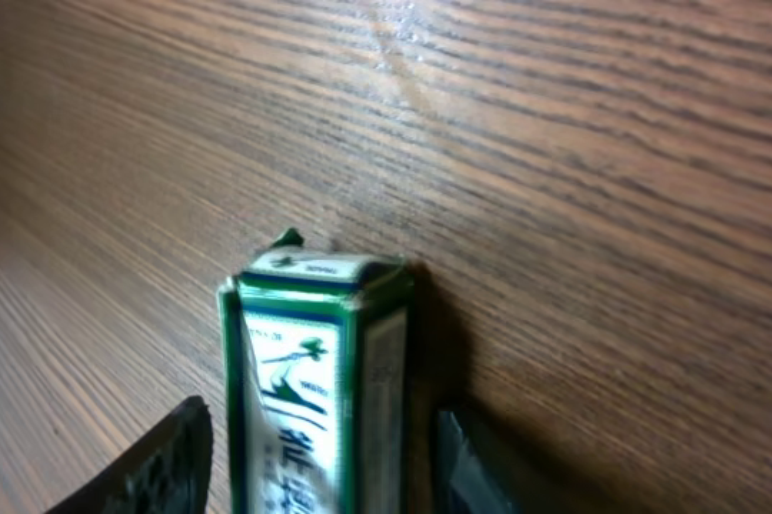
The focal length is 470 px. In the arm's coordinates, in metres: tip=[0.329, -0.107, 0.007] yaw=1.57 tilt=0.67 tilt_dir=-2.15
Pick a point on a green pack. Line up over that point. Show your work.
Green pack: at (315, 304)
Where the gripper would land: (319, 422)
Error right in the picture ≈ 0.006 m
Error up in the picture ≈ 0.027 m
Picture right, in the arm's axes = (cos(yaw), sin(yaw)) = (cos(1.57), sin(1.57)) = (0.001, 1.000)
Picture up, in the arm's axes = (-sin(yaw), cos(yaw)) = (-1.000, 0.001)
Move = error right × picture right + error up × picture up = 0.006 × (0.001, 1.000) + 0.027 × (-1.000, 0.001) = (-0.027, 0.006) m
Goal = tip + move = (0.329, -0.107) + (-0.027, 0.006) = (0.302, -0.101) m
Length of the move = √((-0.027)² + 0.006²) = 0.028 m
Lined up to begin with (within 0.02 m)? 0.028 ≥ 0.02, so no
